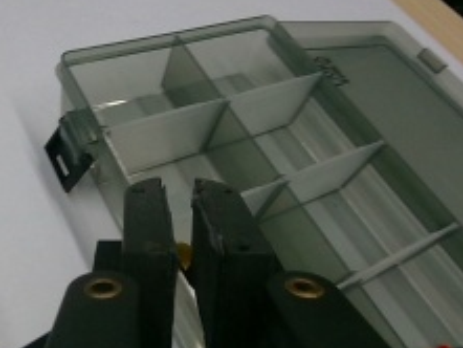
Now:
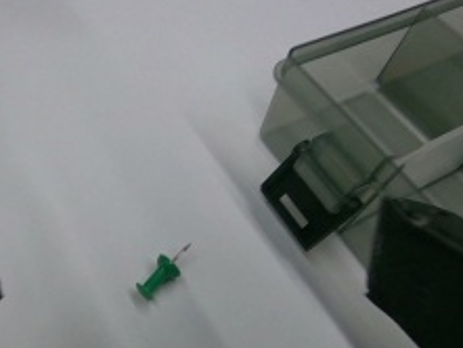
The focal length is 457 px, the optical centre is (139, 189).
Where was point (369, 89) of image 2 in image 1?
[156, 91]
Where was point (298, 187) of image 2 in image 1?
[64, 149]
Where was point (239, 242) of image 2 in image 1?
[24, 185]
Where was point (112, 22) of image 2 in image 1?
out of view
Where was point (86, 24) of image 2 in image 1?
out of view
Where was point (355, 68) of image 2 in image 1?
[133, 73]
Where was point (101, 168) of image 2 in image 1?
out of view
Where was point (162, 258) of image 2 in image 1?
out of view
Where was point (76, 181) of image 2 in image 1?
out of view
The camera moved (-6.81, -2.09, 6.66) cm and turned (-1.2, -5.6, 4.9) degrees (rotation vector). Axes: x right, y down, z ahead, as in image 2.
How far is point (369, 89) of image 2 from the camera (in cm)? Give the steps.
Same point in image 1: (156, 91)
Lens distortion: small
Without the rotation = (156, 91) rotated by (1.2, 5.6, -4.9) degrees = (192, 77)
Disparity in x = 192 - 369 = -177 px
Pixels from centre = 192 - 139 = 53 px
Depth = (focal length * move right - pixels from centre * move ahead) / disparity = (457 * (-6.81) - 53 * 6.66) / (-177) = (-3112.17 - 352.98) / (-177) = -3465.15 / (-177) = 19.6 cm
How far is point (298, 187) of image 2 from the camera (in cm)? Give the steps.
Same point in image 1: (64, 149)
Lens distortion: small
Without the rotation = (64, 149) rotated by (1.2, 5.6, -4.9) degrees = (106, 144)
Disparity in x = 106 - 298 = -192 px
Pixels from centre = 106 - 139 = -33 px
Depth = (focal length * move right - pixels from centre * move ahead) / disparity = (457 * (-6.81) - (-33) * 6.66) / (-192) = (-3112.17 - (-219.78)) / (-192) = -2892.39 / (-192) = 15.1 cm
